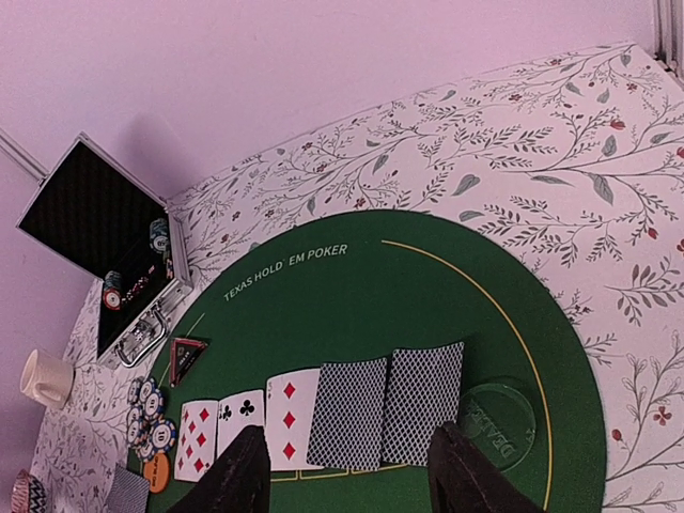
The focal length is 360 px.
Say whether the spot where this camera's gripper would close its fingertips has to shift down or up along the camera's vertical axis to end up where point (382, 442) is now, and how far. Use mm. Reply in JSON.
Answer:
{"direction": "down", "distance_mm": 78}

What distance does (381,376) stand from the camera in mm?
258

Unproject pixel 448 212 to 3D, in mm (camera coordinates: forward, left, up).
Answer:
(322, -95, 38)

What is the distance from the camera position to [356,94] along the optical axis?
47.9cm

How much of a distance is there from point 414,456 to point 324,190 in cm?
31.4

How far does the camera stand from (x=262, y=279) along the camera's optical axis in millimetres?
397

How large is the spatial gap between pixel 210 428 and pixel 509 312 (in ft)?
0.941

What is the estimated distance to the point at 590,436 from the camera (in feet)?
0.544

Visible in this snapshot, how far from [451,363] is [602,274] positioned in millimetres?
129

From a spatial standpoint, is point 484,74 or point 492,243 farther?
point 484,74

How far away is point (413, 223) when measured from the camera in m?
0.332

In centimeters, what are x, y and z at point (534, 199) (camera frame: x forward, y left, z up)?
(28.1, -16.3, 4.7)

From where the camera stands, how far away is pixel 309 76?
1.514 ft

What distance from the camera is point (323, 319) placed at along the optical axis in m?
0.322

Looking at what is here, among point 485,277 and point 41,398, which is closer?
point 485,277

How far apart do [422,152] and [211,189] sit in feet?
1.302

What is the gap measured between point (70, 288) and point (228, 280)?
0.603 m

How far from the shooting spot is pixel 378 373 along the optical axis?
26.1 cm

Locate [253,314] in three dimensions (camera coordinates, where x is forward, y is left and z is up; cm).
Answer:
(37.1, 9.4, -6.3)

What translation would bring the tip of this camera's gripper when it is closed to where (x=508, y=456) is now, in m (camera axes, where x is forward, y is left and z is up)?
(0.089, -0.098, -0.071)

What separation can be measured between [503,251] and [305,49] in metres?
0.358

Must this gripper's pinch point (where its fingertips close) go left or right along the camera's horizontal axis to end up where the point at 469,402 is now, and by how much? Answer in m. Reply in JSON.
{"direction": "right", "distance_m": 0.081}

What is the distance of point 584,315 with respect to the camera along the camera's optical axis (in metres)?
0.210

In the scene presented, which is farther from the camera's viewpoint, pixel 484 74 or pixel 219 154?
pixel 219 154

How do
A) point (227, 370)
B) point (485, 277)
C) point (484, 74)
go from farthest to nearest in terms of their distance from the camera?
point (484, 74), point (227, 370), point (485, 277)

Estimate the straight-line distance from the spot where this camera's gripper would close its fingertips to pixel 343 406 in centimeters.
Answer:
18.0

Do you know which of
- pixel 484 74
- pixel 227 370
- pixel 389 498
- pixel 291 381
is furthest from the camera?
pixel 484 74
